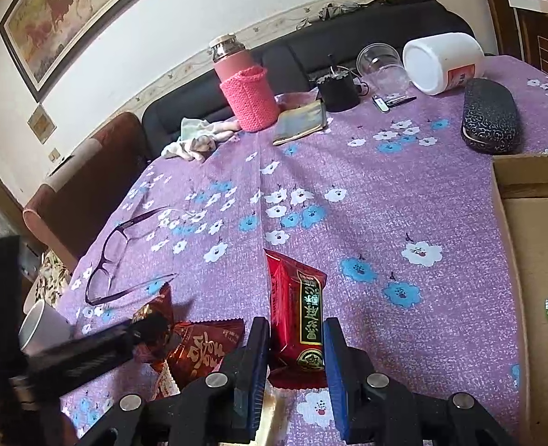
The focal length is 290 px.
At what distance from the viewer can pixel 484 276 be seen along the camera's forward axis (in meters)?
0.14

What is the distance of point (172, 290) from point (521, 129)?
407mm

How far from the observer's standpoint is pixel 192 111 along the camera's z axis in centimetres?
143.7

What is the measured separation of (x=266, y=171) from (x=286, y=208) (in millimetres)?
91

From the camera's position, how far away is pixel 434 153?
0.24 metres

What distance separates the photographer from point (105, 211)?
4.373 feet

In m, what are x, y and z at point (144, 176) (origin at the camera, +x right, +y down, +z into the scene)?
(-0.300, -0.111, 0.609)

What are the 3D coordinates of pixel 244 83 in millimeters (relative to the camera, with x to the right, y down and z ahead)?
(-51, -234, 436)

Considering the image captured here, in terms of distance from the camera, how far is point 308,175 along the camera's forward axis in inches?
12.08

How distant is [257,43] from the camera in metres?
1.36

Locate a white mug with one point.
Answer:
(42, 325)

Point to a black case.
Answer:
[490, 116]

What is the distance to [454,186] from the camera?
0.664 ft

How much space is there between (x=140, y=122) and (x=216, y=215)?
1747 millimetres

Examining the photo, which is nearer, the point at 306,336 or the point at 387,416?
the point at 387,416

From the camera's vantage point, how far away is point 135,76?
59.71 inches

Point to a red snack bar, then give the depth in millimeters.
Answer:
(297, 297), 118 millimeters

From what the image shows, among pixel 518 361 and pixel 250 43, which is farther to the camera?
pixel 250 43

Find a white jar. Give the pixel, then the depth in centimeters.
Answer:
(441,60), 28.0 centimeters

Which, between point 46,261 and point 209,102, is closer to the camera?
point 209,102

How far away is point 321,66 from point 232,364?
54.32 inches

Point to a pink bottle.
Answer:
(248, 93)
